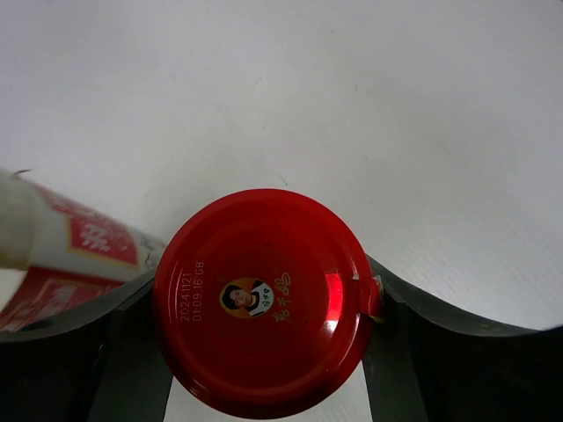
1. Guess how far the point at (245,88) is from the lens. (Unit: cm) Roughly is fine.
30 cm
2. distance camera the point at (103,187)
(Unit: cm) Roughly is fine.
29 cm
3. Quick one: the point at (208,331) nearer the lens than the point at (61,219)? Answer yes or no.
yes
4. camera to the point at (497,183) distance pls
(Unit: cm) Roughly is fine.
24 cm
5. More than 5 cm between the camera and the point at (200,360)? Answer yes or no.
yes
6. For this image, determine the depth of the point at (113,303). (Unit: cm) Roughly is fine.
9 cm
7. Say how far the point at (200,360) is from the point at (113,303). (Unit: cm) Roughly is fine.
3 cm
